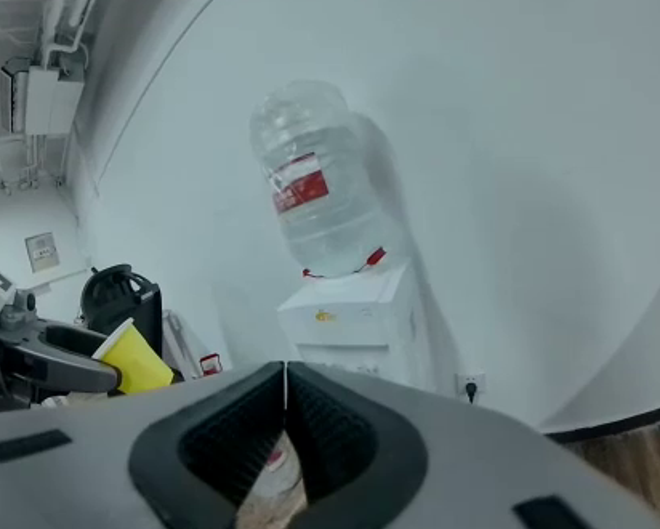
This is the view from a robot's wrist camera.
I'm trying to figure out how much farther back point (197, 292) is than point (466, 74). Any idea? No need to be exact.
747 millimeters
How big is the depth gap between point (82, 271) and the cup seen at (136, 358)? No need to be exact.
2039 millimeters
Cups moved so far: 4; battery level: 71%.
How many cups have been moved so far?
4 cups
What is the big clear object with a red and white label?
It is a large plastic water bottle.
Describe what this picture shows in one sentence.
A wide-angle view past a gripper's dark jaws shows a white-walled room with a water dispenser against the wall and some equipment and a yellow container off to the left.
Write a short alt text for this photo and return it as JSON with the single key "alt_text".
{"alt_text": "Gripper's-eye view of a white room with a water cooler by the wall"}
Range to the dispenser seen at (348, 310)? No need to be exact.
488 millimeters
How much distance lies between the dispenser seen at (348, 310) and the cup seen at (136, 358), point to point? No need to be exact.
373 millimeters
